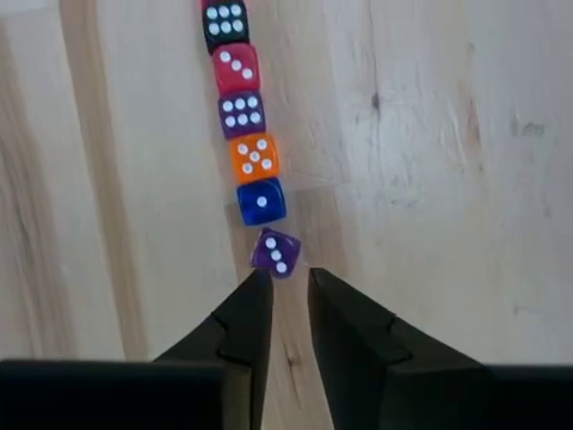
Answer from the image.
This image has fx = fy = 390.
Suppose you drive the end effector forward by 40 mm. Would you still come up short of the blue die at (259,195)? Write 1 for yes and 0 for no.

0

Distance and direction, both horizontal and vertical, from the gripper's aim to the tiny purple die at (278,246)? (in millimetres) A rough figure will do.

left: 3 / up: 4

Sideways distance, fingertips to the blue die at (259,195)? (in millimetres) A rough figure will do.

left: 9

Estimate the vertical offset, in the end effector's frame, from the end-effector axis to the blue die at (259,195). (in millimetres) A rough figure will do.

up: 19

How much more forward travel do the fingers need to be level with the tiny purple die at (278,246)? (in millimetres) A rough figure will do.

16

